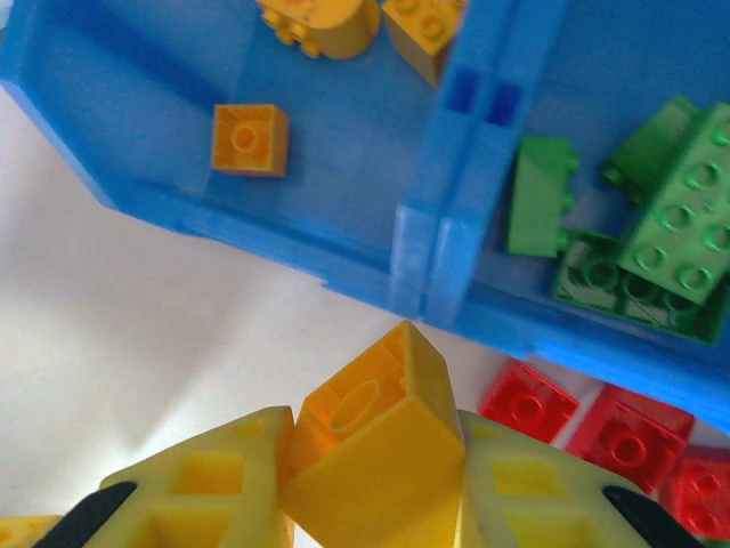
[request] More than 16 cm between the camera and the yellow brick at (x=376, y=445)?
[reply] no
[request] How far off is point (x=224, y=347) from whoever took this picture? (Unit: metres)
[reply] 0.250
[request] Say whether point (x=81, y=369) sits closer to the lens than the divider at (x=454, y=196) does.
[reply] no
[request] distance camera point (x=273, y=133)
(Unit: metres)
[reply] 0.217
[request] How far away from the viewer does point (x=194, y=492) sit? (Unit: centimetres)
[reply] 6.5
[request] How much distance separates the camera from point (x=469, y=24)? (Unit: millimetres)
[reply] 112
